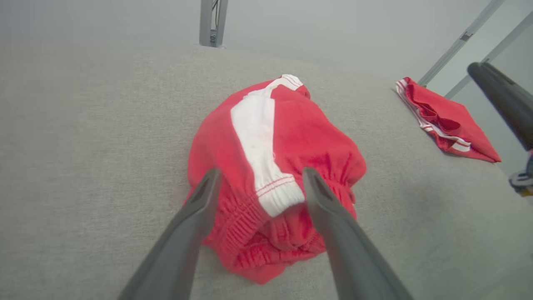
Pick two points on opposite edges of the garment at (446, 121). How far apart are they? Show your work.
Real size ≈ 23.1 cm
Endpoints: (405, 77), (482, 159)
Size in pixels = sqrt((482 - 405)^2 + (159 - 77)^2) = 112 px
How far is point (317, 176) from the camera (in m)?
0.094
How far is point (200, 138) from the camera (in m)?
0.160
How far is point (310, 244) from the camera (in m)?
0.140
